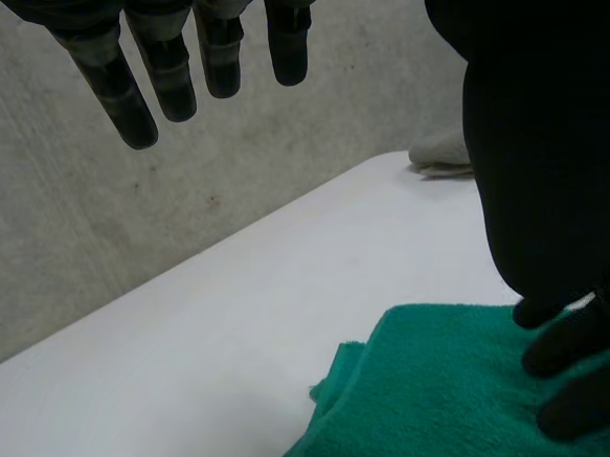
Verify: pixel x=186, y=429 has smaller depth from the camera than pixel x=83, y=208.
Yes.
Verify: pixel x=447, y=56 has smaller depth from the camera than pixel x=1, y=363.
No.
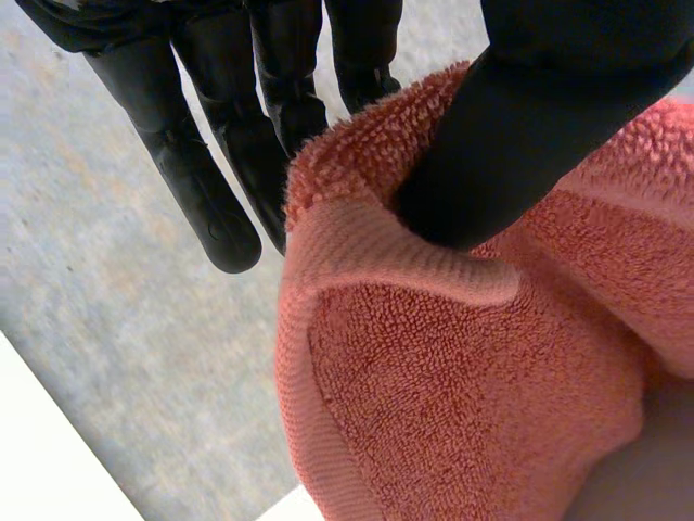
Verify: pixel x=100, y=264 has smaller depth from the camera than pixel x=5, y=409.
No.
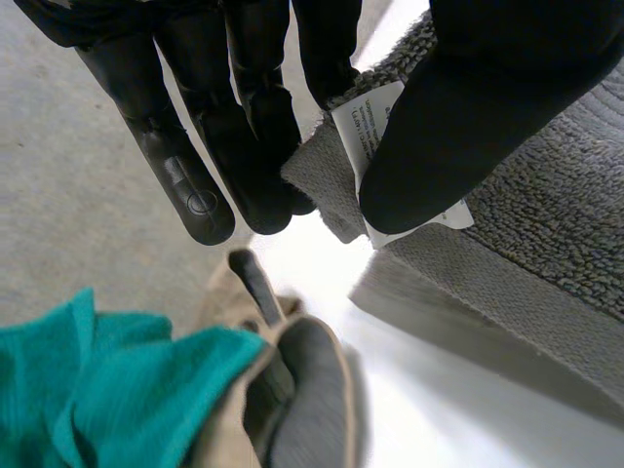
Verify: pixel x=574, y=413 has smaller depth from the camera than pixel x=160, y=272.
Yes.
